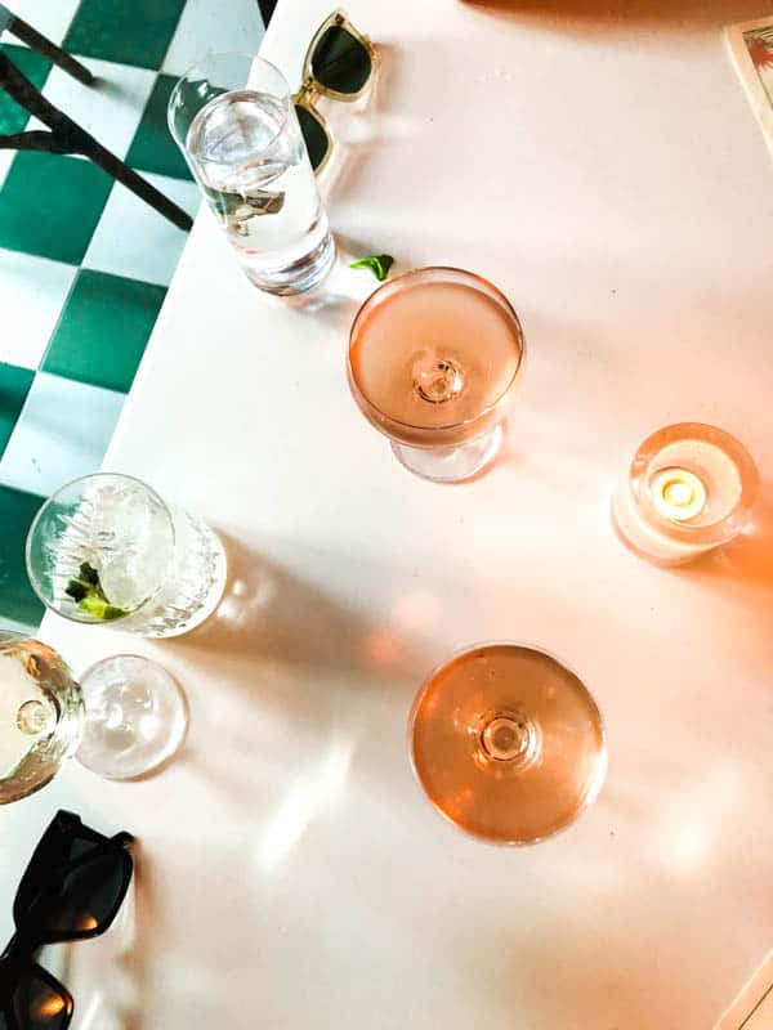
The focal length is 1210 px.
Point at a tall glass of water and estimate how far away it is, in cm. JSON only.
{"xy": [253, 170], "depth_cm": 71.2}
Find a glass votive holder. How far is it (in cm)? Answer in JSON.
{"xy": [684, 493], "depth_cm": 69.4}
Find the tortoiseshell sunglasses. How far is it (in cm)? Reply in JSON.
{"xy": [331, 79], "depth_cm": 77.1}
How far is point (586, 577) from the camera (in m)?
0.697
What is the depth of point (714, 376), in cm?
71.2
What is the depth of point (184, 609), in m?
0.710
